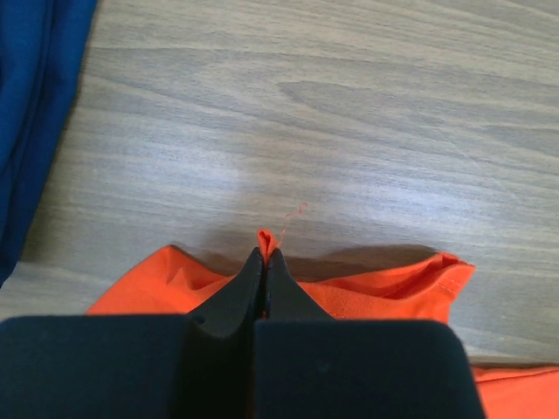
How much is the distance from the spot at x=224, y=203 to the spot at x=539, y=168? In millimetres, please.

176 mm

What's the z-distance of the spot at x=539, y=168 from the camera? In millimetres, please.

189 mm

How far is the spot at x=465, y=296 to the spot at x=493, y=405? In millimetres, please.

73 mm

Using depth, how far is the spot at x=399, y=120 from the spot at x=290, y=264? In millimetres, please.

97 mm

How much distance separates the camera from the spot at x=493, y=405? In millimetres, please.

206 mm

So how far away from us is the spot at x=224, y=203 in this picture? In millimetres, please.

183 mm

What is the depth value of the spot at x=521, y=164? In millimetres, please.

188 mm

